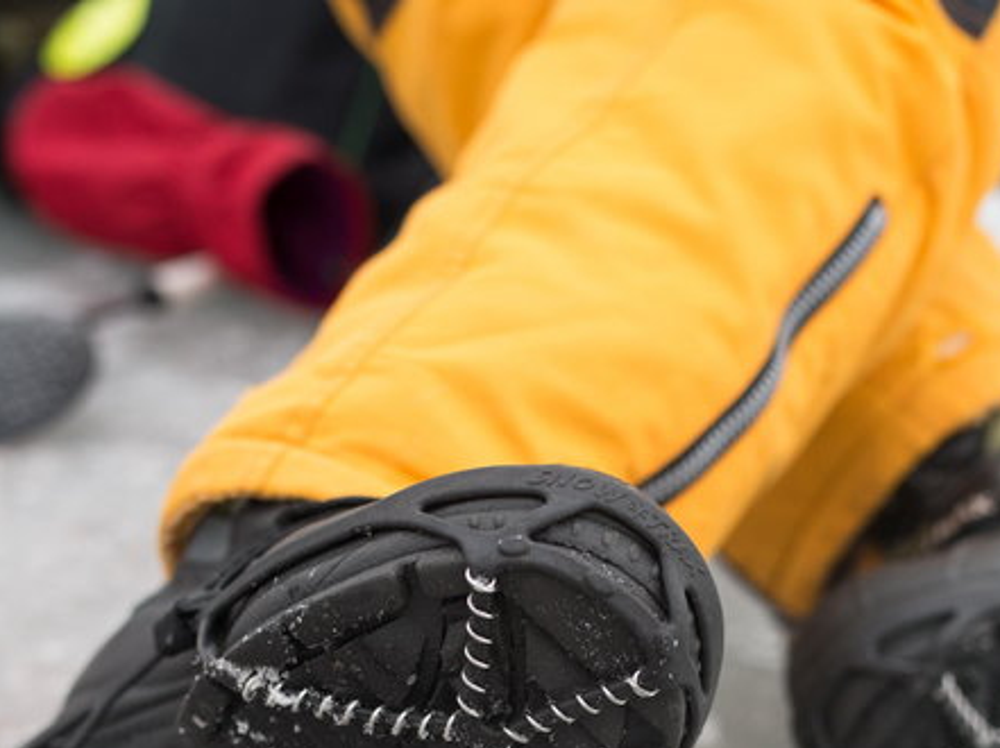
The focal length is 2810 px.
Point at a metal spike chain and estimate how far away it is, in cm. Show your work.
Pixel: (456, 731)
Edge pixels: (202, 663), (647, 699)
Apparent size = √((647 - 202)² + (699 - 663)²) = 446 px
Actual size ≈ 11.5 cm
Distance from the camera = focal length × actual size / apparent size = 2810 × 11.5 / 446 = 72.5 cm
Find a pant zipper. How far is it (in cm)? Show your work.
Pixel: (774, 361)
Edge pixels: (667, 499), (885, 207)
Apparent size = √((885 - 667)² + (499 - 207)²) = 364 px
Actual size ≈ 10.6 cm
Distance from the camera = focal length × actual size / apparent size = 2810 × 10.6 / 364 = 81.8 cm
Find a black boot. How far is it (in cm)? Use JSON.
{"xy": [377, 726], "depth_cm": 72.9}
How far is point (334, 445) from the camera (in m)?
0.78
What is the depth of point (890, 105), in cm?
83.4
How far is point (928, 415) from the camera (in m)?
0.95
